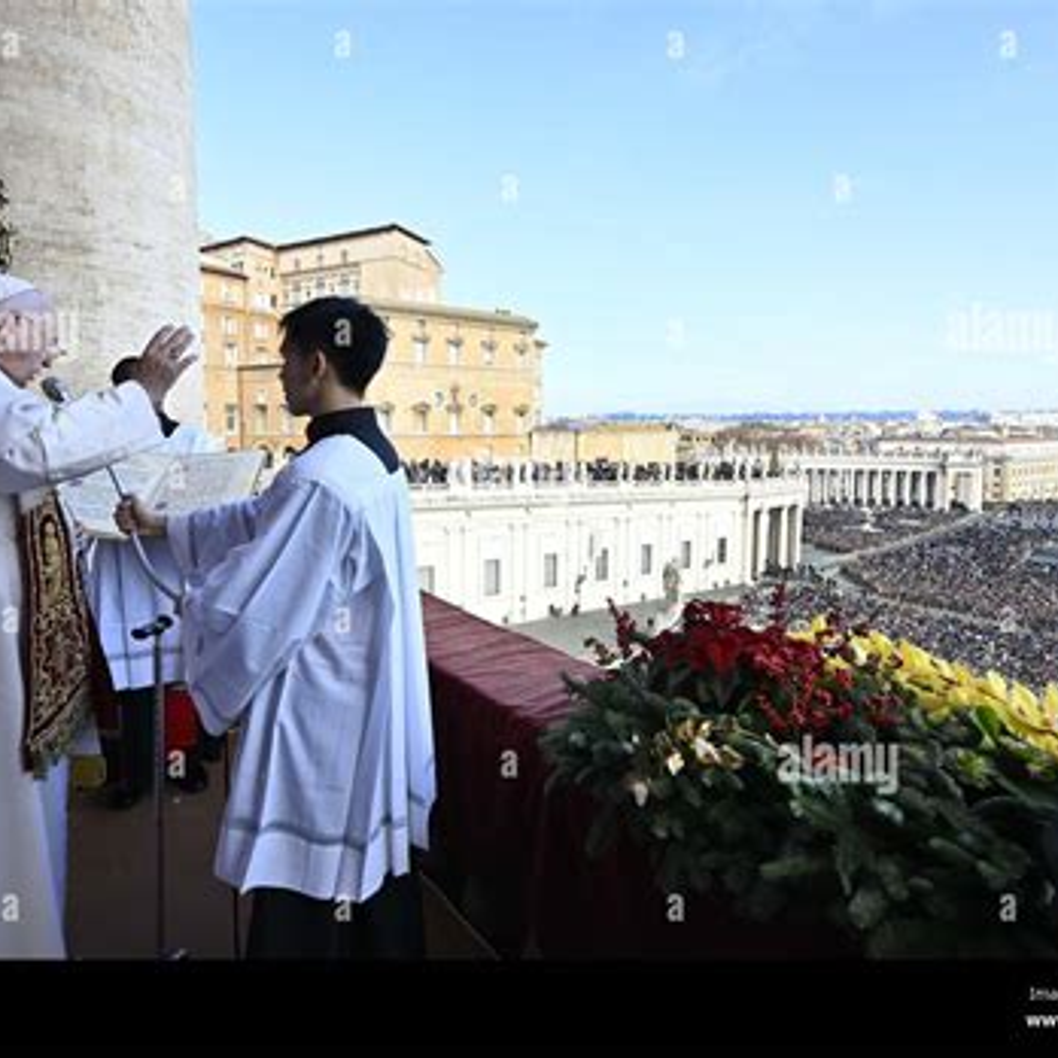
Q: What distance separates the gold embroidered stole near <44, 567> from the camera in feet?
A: 7 feet
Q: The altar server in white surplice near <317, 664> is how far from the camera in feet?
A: 7 feet
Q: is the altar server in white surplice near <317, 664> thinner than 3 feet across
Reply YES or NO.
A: YES
